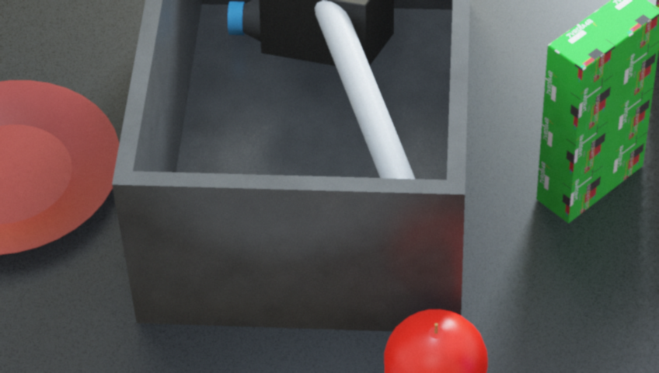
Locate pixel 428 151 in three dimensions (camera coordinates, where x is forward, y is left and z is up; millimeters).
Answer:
(1677, -85, 30)

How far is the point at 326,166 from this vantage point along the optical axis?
1669mm

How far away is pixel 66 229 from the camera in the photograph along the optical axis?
1.616 metres

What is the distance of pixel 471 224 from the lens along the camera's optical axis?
63.98 inches

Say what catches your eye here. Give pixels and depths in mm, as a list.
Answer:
- box (597, 105): 1535 mm

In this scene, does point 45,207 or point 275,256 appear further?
point 45,207

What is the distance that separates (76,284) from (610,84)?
46.1 centimetres

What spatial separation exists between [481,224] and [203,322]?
0.248 metres

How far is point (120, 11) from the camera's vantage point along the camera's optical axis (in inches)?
71.13

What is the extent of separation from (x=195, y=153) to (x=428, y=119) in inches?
8.07

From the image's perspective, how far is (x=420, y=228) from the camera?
145.6 cm

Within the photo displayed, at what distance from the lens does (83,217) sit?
1.623 m

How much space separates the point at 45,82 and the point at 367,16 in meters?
0.307

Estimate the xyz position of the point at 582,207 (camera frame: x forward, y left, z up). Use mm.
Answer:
(1623, -210, -17)

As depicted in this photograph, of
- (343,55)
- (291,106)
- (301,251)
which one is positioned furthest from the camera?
(291,106)

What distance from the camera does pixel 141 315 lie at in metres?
1.561

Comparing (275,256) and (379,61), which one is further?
(379,61)

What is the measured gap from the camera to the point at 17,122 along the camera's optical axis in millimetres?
1712
